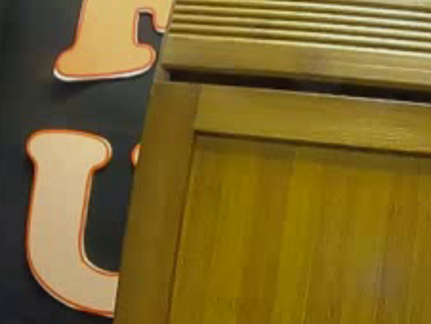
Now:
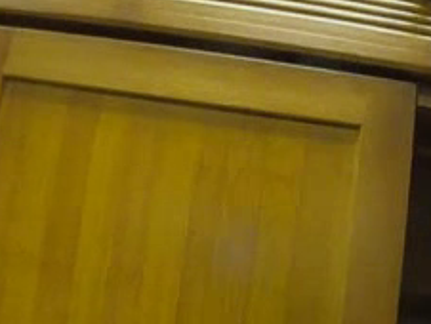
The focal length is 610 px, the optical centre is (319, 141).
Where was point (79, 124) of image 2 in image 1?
[272, 175]
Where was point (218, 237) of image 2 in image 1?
[412, 277]
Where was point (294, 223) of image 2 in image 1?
out of view
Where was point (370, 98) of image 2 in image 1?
out of view
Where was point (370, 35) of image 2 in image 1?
out of view
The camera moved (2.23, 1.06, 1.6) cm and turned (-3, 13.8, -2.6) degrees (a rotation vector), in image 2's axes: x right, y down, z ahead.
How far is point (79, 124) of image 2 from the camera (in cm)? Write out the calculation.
In image 1: (272, 175)
Lens distortion: too large to triangulate
Depth ≈ 31.7 cm
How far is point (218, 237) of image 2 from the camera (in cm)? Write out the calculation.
In image 1: (412, 277)
Lens distortion: too large to triangulate
Depth ≈ 32.2 cm
